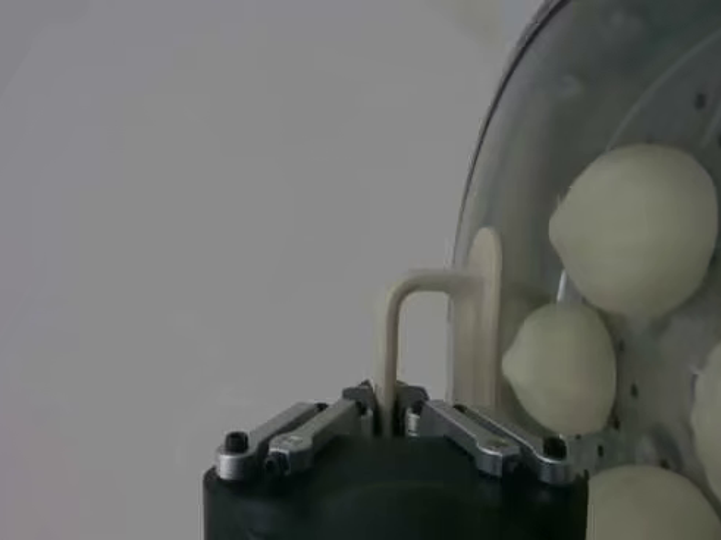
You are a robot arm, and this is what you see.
Give the pixel coordinates of a steamed baozi. Return JSON.
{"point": [633, 228]}

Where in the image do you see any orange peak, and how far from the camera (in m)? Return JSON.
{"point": null, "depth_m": null}

